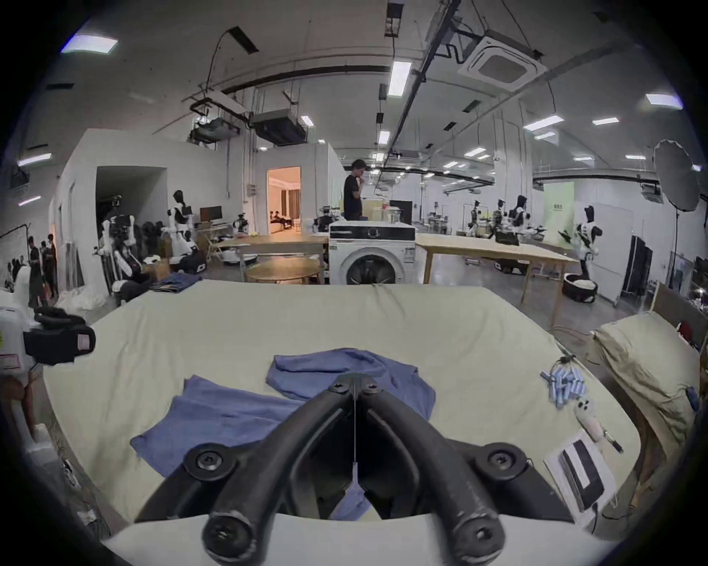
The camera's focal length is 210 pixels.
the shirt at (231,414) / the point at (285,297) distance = 0.624 m
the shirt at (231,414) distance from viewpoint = 0.313 m
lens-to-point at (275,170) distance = 5.618 m
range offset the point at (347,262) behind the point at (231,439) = 1.161 m
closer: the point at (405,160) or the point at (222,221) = The point at (222,221)
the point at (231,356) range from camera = 0.487 m
